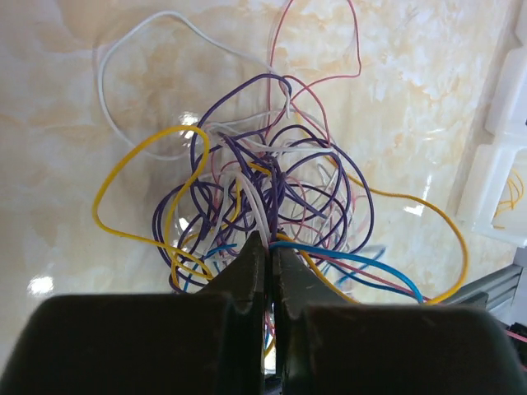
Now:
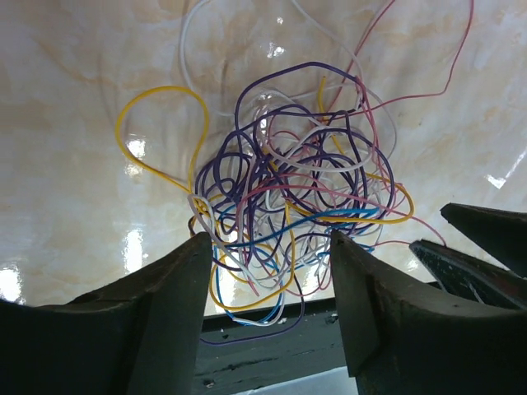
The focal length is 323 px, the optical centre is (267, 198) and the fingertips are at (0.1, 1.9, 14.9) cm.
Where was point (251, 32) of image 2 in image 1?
[175, 65]
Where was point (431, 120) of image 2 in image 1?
[355, 149]
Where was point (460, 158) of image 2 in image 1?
[386, 182]
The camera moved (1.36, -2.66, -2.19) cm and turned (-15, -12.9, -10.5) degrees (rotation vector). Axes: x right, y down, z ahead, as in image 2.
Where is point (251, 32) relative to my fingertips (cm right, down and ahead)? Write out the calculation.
In image 1: (175, 65)
Lens distortion: small
With the camera's turn undone = (175, 65) rotated by (15, 12.9, 10.5) degrees = (279, -52)
Disparity in y = -52 - 32 = -84 px
Pixels from centre = -52 - 198 = -250 px
Depth = (focal length × move down - pixels from centre × move ahead) / disparity = (323 × (-2.66) - (-250) × (-2.19)) / (-84) = (-859.18 - 547.5) / (-84) = -1406.68 / (-84) = 16.7 cm
Right of the camera = (x - centre x) × depth / focal length = (251 - 267) × 16.7 / 323 = -0.8 cm
Down from the camera = (y - centre y) × depth / focal length = (32 - 198) × 16.7 / 323 = -8.6 cm
Offset = (right, down, depth) - fingertips = (-0.8, -8.6, 16.7) - (0.1, 1.9, 14.9) = (-0.9, -10.5, 1.8) cm
Between the fingers? no
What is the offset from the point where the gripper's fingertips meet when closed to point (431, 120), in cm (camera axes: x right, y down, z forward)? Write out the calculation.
In image 1: (355, 149)
Lens distortion: small
With the camera's turn undone = (355, 149) rotated by (15, 12.9, 10.5) degrees = (468, 75)
Disparity in y = 75 - 120 = -45 px
Pixels from centre = 75 - 198 = -123 px
Depth = (focal length × move down - pixels from centre × move ahead) / disparity = (323 × (-2.66) - (-123) × (-2.19)) / (-45) = (-859.18 - 269.37) / (-45) = -1128.55 / (-45) = 25.1 cm
Right of the camera ≈ 12.9 cm
Down from the camera ≈ -6.1 cm
Offset = (right, down, depth) - fingertips = (12.9, -6.1, 25.1) - (0.1, 1.9, 14.9) = (12.8, -8.0, 10.2) cm
Between the fingers? no
